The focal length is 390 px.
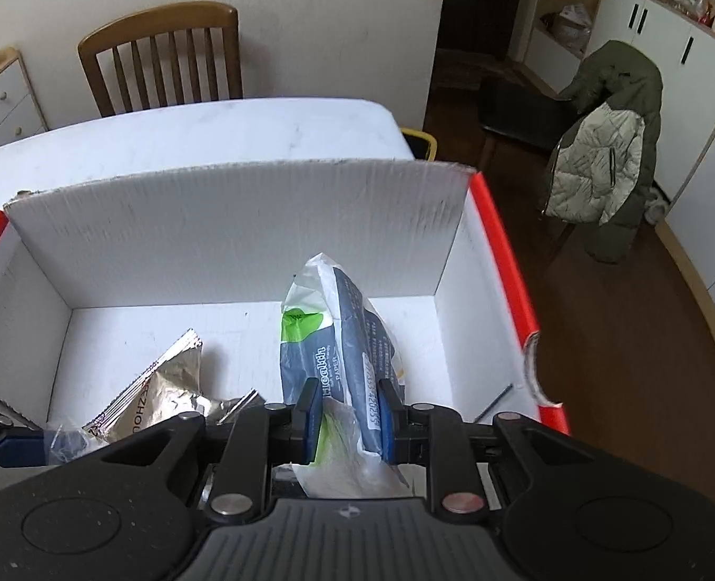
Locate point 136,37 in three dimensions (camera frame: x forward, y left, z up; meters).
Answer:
(0.734, 0.558, 0.650)

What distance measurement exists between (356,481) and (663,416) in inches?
53.33

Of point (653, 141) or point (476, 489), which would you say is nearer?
point (476, 489)

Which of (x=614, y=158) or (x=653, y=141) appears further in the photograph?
(x=614, y=158)

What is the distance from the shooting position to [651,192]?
4.750 feet

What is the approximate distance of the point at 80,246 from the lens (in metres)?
0.198

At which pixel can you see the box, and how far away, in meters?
[247,216], 0.200 meters

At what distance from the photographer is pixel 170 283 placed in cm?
23.5

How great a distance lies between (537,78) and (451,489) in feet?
9.450

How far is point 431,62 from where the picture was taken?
3.425 feet

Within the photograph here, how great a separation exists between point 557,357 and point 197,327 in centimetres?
113.2

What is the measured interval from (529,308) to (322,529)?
0.381 ft

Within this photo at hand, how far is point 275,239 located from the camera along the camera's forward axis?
216mm

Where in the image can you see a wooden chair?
[160, 24]

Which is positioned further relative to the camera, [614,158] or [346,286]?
[614,158]

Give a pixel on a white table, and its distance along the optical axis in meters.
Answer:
(195, 128), 0.388 meters

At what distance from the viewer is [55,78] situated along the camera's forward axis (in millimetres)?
819

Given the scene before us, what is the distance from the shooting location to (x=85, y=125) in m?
0.404

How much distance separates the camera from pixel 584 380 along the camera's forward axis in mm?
1051

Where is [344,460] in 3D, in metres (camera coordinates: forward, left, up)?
(0.129, 0.004, -0.059)
